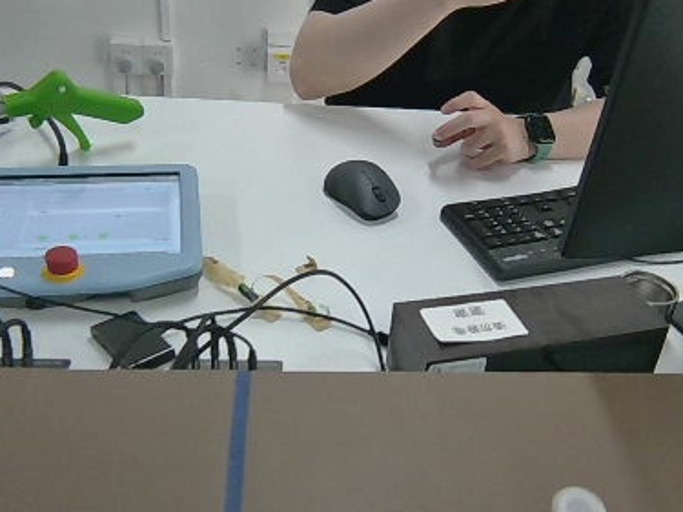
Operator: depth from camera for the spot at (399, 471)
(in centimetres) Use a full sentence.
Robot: The distance between the lens and the spot at (399, 471) is 51.1 centimetres.
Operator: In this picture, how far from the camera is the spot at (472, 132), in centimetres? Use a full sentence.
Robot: Along the camera's viewing axis, the spot at (472, 132) is 104.1 centimetres out.
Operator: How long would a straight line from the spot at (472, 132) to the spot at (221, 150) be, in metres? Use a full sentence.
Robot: distance from the spot at (472, 132) to the spot at (221, 150) is roughly 0.316 metres
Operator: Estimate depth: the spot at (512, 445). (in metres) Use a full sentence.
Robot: The distance from the camera to the spot at (512, 445) is 0.536 metres.
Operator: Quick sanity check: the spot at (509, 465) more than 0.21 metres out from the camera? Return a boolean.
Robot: true
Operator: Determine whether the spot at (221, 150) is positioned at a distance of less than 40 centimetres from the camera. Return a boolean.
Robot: false
